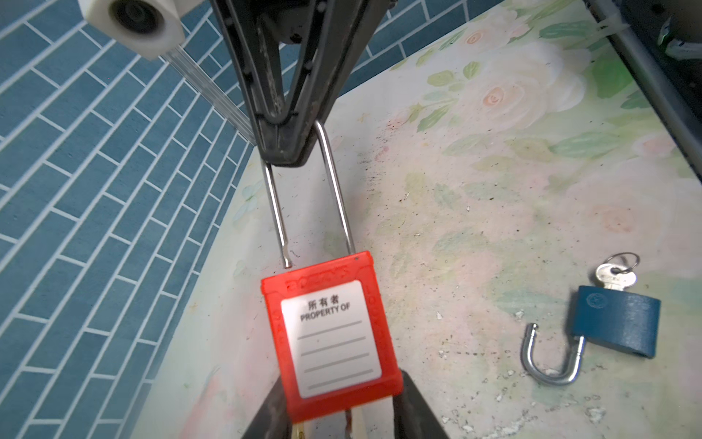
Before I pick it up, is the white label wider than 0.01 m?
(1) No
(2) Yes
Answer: 2
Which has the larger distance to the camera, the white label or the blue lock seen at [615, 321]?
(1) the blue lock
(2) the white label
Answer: 1
